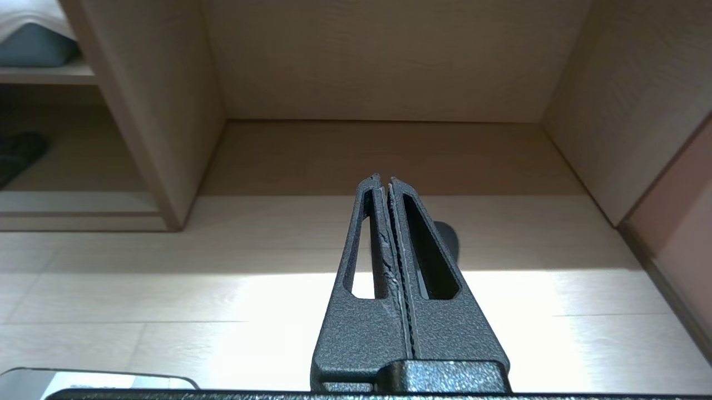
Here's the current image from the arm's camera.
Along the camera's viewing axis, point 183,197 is 92.5 cm out.
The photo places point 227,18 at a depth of 106.3 cm.
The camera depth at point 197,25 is 101.2 cm.
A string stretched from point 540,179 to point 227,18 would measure 107.3 cm.
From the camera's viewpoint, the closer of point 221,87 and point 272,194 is point 272,194.
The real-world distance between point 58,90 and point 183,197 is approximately 67.5 cm.
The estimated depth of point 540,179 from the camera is 111.9 cm.
